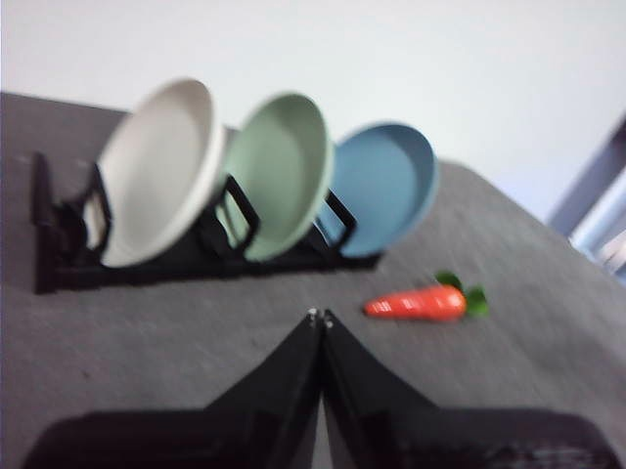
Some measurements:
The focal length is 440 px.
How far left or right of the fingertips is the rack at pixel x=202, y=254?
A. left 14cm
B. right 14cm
A
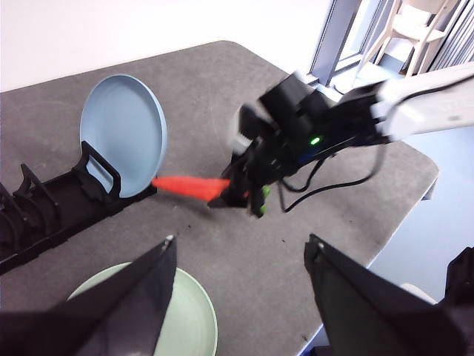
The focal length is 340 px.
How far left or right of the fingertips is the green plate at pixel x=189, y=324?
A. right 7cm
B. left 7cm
B
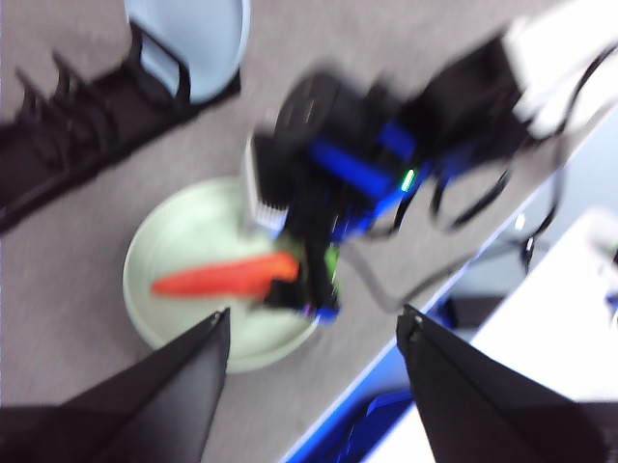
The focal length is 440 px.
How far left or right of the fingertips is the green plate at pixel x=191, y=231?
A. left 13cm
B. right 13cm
A
